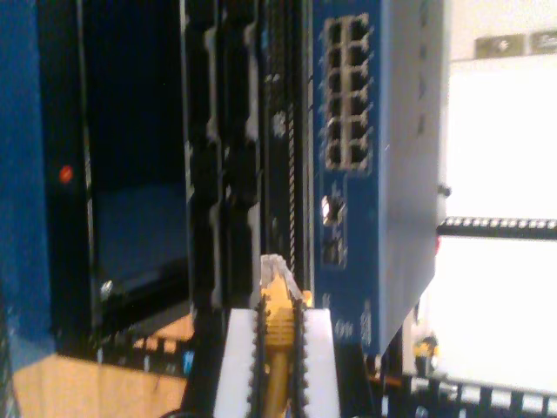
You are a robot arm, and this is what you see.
How far is the spot at pixel (29,207) from me, looking through this camera? -> I'd say 39.9 centimetres.
Give me the direct distance from the blue switch at (348,218) to the spot at pixel (246,91). -> Roughly 10.3 centimetres.
Work out how far the spot at pixel (80,43) is from the camera's viewpoint. -> I'd say 41.0 centimetres.
Are the camera and the spot at pixel (265,82) separated by more than 20 centimetres? -> yep
What's the z-distance of the blue switch at (348,218) from the camera? -> Its depth is about 33.4 centimetres.
Check the photo: how much farther is the spot at pixel (69,127) than the spot at pixel (246,91)? -> 7.6 centimetres farther.
